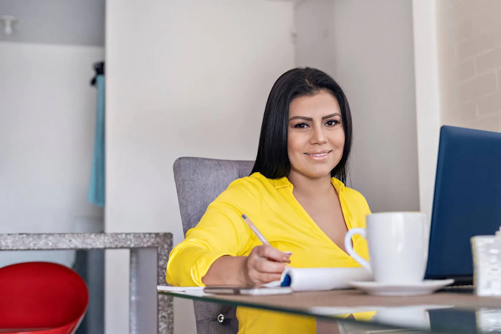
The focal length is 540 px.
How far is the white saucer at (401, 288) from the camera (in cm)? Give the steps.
Edge pixels: (350, 284), (454, 282)
Physical size ≈ 13.5 cm
Size in the image = sqrt((454 - 350)^2 + (284 - 282)^2) = 104 px
Distance from the camera = focal length * physical size / size in the image = 540 * 13.5 / 104 = 70.1 cm
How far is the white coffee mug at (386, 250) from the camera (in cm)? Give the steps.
Edge pixels: (344, 245), (428, 245)
Physical size ≈ 11.2 cm
Size in the image = 428 - 344 = 84 px
Distance from the camera = focal length * physical size / size in the image = 540 * 11.2 / 84 = 72.0 cm
